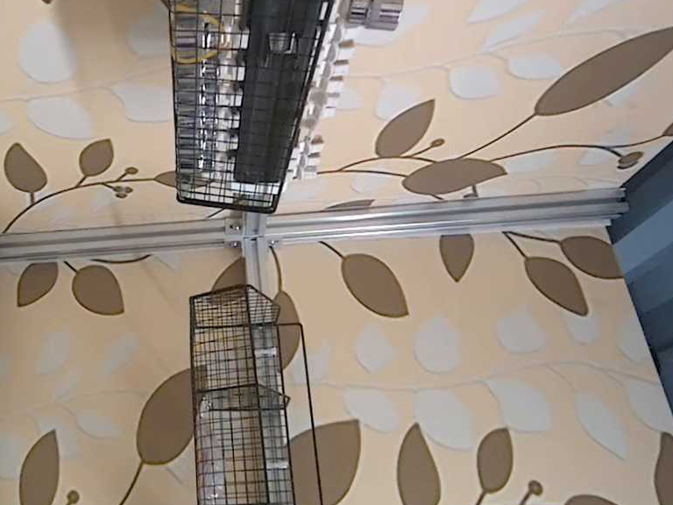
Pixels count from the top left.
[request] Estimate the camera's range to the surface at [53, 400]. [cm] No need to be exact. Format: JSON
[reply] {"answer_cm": 78}
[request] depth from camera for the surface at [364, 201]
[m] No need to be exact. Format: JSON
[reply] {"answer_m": 0.93}
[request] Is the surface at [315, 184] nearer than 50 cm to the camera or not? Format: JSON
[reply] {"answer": false}
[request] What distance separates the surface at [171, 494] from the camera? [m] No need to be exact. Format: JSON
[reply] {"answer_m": 0.77}
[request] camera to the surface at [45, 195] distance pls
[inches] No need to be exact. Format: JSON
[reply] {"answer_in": 30}
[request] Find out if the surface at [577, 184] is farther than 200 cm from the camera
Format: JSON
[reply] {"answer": false}
